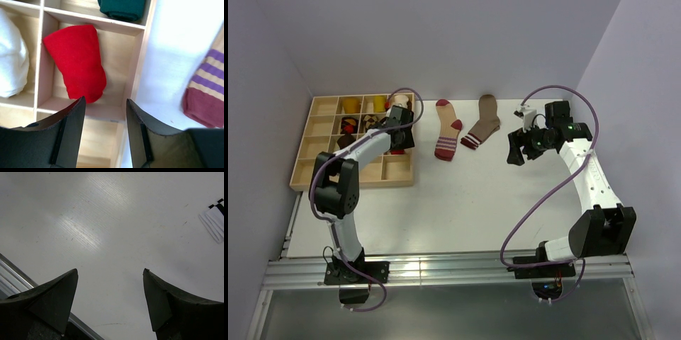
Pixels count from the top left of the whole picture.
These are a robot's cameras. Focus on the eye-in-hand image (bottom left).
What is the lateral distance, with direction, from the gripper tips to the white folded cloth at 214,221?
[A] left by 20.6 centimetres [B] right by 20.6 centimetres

B

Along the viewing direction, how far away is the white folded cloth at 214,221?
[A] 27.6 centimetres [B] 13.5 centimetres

A

